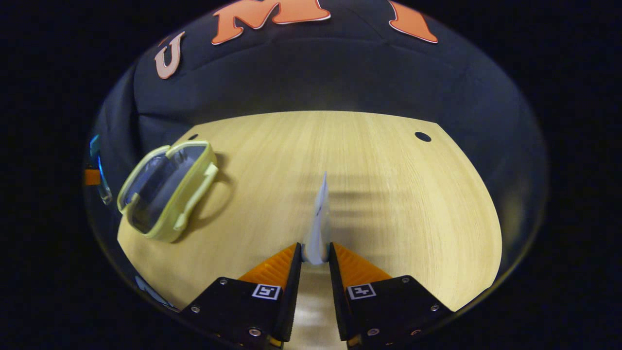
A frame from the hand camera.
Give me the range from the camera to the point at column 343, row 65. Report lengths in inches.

12.7

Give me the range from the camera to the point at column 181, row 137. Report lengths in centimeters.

56.2

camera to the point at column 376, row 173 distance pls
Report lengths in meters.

0.286

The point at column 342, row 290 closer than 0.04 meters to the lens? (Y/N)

N

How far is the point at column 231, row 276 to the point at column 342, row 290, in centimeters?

19.7

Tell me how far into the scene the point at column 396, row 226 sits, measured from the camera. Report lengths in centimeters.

20.7

